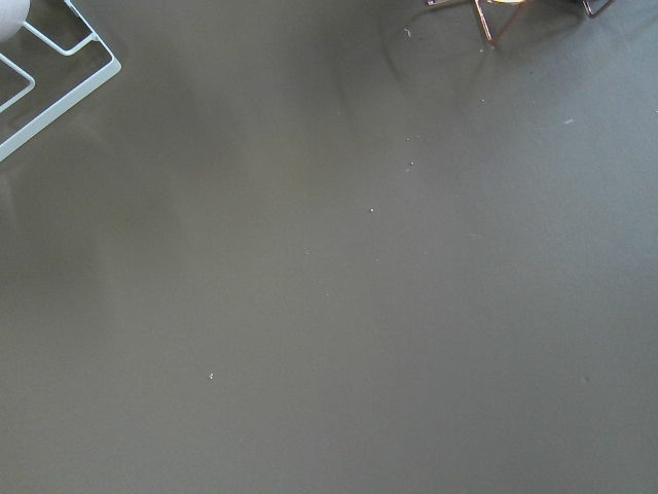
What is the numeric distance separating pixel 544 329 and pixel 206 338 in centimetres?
25.5

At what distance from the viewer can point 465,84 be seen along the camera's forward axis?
1.248 ft

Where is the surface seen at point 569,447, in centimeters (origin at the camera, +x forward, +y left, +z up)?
(35.9, -18.0, -14.8)

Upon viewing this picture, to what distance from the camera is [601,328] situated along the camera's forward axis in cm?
36.9

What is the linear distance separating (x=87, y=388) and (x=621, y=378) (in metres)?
0.399

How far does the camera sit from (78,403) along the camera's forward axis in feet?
1.123

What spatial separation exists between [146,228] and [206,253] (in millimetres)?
48

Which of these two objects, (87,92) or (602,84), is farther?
(602,84)

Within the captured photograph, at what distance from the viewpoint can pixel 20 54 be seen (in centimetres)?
36.1

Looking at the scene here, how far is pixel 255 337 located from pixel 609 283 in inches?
10.87

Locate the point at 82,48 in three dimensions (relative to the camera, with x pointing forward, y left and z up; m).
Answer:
(0.363, 0.188, 0.153)

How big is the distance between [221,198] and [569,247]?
0.271 metres

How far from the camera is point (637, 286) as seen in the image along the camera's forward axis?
374mm

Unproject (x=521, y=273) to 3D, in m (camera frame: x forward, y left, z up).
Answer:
(0.369, -0.148, -0.018)

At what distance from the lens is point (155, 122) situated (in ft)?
1.193

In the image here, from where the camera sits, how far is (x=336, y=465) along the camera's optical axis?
34.8cm

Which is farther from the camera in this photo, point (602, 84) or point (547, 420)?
point (602, 84)

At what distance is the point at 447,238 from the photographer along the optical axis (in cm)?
36.8

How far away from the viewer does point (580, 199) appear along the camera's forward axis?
1.238ft

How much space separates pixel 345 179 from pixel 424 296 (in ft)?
0.353

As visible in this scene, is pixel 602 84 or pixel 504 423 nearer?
pixel 504 423
